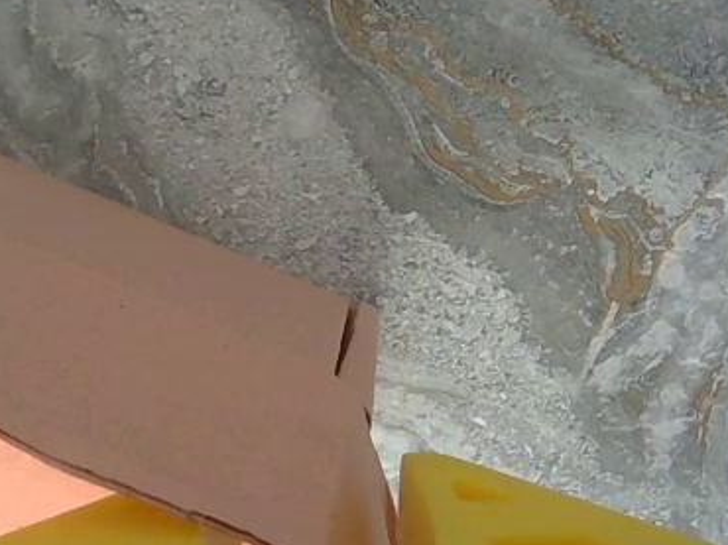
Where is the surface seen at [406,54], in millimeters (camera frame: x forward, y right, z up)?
(206, 11, 60)

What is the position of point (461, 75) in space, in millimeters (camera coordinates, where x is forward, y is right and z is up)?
(207, 26, 53)

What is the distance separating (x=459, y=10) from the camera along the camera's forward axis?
205mm

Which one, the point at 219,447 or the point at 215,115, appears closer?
the point at 219,447

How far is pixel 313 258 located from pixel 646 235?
0.089 m

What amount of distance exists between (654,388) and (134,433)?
0.166 metres

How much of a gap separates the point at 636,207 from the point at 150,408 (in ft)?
0.520

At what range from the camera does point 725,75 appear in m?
0.206

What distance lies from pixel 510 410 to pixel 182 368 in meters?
0.135

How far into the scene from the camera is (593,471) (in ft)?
0.708

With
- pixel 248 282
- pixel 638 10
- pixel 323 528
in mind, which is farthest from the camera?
pixel 638 10

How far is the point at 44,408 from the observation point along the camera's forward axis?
82 millimetres

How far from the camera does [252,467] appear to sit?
8.5 cm

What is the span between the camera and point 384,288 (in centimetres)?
21.2

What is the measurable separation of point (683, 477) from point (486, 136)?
0.105 meters

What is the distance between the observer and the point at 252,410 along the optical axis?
9.5 centimetres

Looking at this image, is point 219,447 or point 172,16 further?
point 172,16

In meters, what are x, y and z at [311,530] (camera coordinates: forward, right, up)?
(0.079, -0.005, -0.026)

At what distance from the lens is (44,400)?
83 mm

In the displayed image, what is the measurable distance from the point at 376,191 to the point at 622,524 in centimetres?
14.3

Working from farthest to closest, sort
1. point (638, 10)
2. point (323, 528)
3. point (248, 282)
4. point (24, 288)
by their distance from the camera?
point (638, 10)
point (248, 282)
point (24, 288)
point (323, 528)

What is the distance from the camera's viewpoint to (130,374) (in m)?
0.092

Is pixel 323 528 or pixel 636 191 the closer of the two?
pixel 323 528
